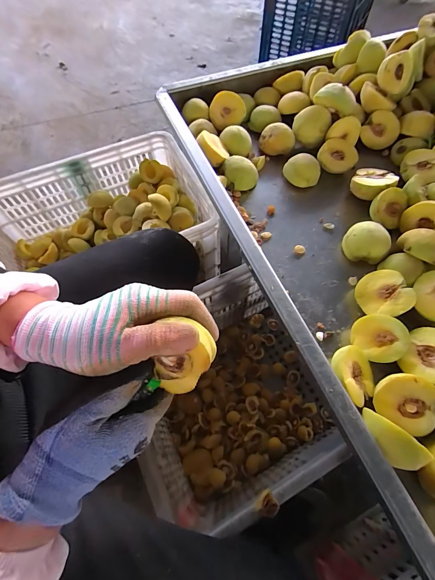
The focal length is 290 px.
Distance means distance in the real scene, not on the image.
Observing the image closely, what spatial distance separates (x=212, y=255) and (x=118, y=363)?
535 mm

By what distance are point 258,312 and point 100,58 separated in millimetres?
1606

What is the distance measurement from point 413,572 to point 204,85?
84.9 cm

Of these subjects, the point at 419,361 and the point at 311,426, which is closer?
the point at 419,361

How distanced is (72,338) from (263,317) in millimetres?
632

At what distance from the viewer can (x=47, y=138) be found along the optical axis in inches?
45.58

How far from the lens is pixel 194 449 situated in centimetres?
62.6

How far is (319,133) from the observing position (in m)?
0.504

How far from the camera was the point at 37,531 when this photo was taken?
0.681 feet

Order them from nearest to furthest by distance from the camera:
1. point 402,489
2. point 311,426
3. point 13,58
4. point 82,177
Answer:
point 402,489 < point 311,426 < point 82,177 < point 13,58

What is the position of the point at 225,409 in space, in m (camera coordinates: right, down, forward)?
(0.019, 0.274, 0.656)

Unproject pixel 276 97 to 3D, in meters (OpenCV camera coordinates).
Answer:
(0.117, -0.384, 0.572)

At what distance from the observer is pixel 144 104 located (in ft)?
4.249

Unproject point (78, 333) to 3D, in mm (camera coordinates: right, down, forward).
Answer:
(-103, 32, 212)

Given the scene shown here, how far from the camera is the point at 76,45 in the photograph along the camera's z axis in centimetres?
154.7

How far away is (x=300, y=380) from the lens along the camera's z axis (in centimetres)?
72.2

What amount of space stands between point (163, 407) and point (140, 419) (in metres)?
0.024

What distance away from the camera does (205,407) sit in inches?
26.02

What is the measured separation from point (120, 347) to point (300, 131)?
1.638 feet

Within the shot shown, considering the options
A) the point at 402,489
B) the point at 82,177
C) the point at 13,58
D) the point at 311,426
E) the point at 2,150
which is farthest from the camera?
the point at 13,58

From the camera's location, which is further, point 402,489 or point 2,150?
point 2,150

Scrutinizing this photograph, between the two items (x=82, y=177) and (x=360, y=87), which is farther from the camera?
(x=82, y=177)

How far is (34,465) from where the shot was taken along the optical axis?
0.199 m
